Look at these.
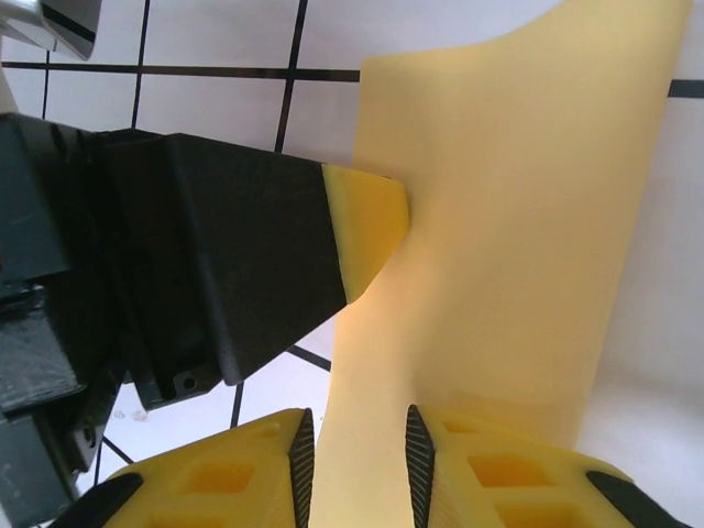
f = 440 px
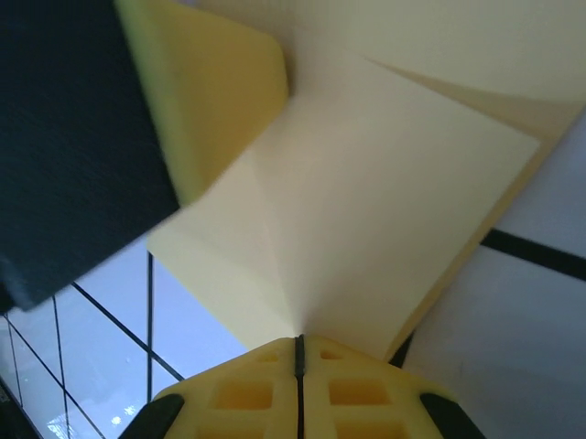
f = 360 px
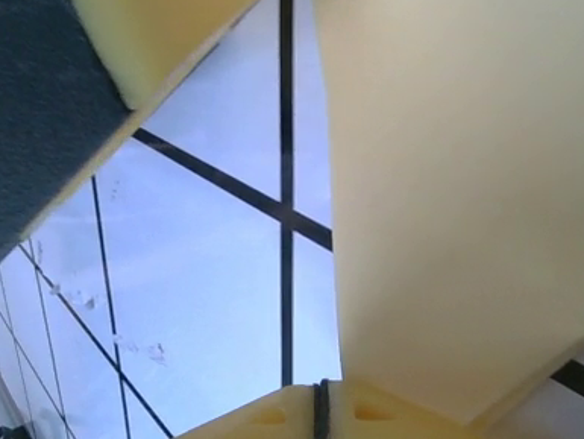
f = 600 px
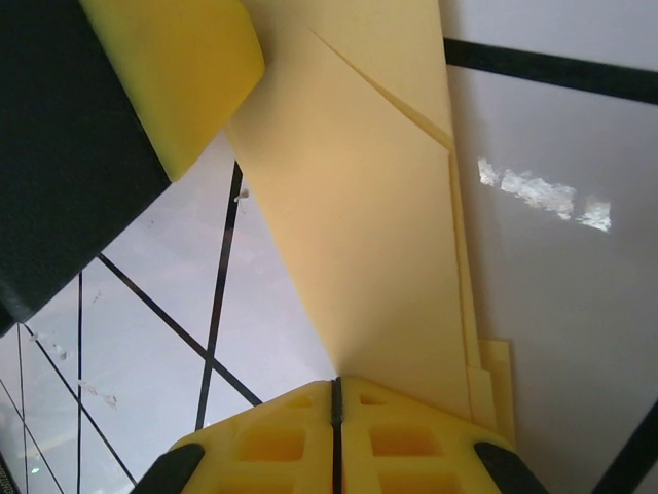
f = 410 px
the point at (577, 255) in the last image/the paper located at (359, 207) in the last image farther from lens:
The paper located at (359, 207) in the last image.
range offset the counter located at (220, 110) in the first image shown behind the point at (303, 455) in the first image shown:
10.1 centimeters.
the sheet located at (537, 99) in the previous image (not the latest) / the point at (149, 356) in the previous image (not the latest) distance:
15.6 centimeters.
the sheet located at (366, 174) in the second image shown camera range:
8.1 centimeters.
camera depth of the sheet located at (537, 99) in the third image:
6.3 centimeters.
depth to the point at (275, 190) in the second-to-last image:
10.9 centimeters.
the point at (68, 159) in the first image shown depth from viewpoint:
7.9 centimeters.
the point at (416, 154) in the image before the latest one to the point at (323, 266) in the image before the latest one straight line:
3.1 centimeters.
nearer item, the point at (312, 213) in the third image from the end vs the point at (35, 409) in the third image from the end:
The point at (312, 213) in the third image from the end.
